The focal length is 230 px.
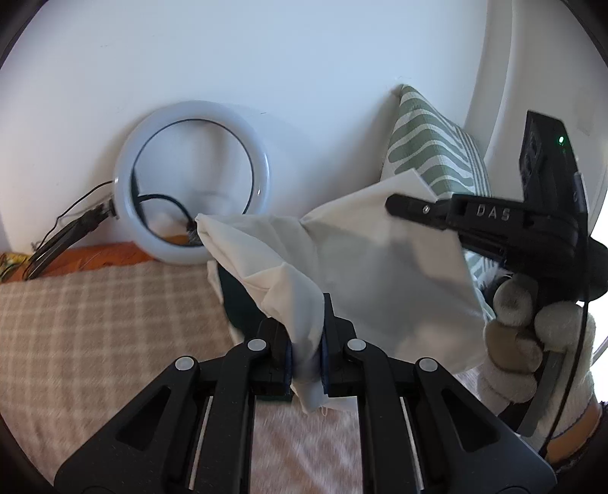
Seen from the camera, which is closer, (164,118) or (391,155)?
(164,118)

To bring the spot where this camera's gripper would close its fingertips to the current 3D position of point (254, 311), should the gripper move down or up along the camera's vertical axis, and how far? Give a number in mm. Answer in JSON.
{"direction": "down", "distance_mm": 36}

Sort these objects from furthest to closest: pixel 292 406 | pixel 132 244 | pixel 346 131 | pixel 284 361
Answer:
pixel 346 131
pixel 132 244
pixel 292 406
pixel 284 361

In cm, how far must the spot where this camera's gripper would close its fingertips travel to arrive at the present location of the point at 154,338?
21.1

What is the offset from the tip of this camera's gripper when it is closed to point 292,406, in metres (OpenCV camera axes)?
(-0.012, 0.135, 0.070)

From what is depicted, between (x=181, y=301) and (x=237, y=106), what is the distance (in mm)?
301

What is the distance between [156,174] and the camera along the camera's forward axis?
0.296 m

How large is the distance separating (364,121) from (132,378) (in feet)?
1.970

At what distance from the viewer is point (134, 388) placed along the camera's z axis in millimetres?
158

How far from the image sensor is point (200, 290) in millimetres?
303

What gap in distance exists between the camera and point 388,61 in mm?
391

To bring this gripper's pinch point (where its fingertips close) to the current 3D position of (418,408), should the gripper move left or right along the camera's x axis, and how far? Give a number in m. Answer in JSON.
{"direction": "right", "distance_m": 0.035}

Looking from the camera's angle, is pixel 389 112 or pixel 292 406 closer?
pixel 292 406

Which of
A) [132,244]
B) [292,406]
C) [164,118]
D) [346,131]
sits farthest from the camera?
[346,131]

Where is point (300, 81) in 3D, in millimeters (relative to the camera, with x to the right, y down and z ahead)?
(-7, -281, 340)

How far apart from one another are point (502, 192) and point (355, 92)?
93.9cm

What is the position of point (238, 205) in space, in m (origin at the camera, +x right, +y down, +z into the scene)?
(-0.117, -0.066, 0.398)

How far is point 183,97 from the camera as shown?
25.8cm

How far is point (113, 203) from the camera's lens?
0.256 m

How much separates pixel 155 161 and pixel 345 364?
0.360 metres

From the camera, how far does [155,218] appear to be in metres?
0.324

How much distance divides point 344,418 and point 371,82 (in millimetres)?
586

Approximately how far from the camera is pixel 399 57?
15.59 inches

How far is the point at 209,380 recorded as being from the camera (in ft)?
0.205

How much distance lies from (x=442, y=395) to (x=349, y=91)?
0.498m

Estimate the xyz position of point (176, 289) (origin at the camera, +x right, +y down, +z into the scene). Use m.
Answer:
(-0.179, 0.066, 0.290)
